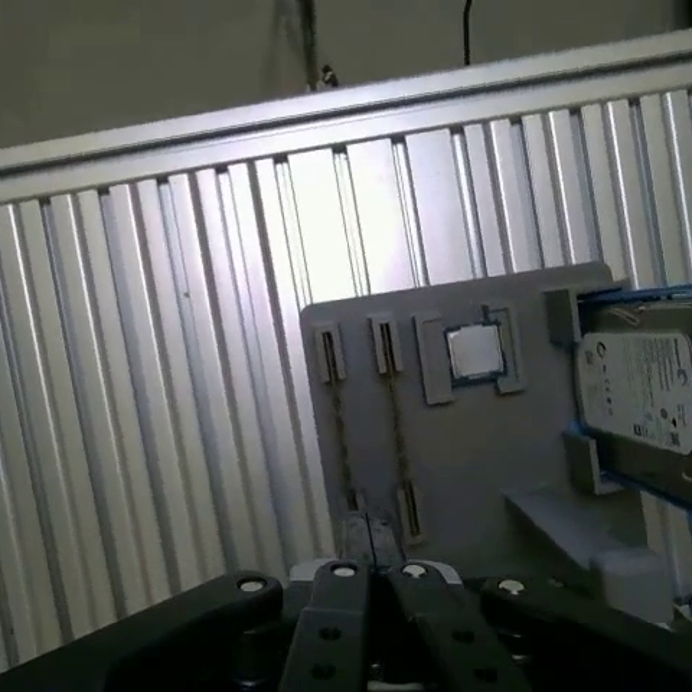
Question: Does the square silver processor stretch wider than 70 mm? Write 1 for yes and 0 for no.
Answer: 0

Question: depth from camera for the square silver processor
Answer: 359 mm

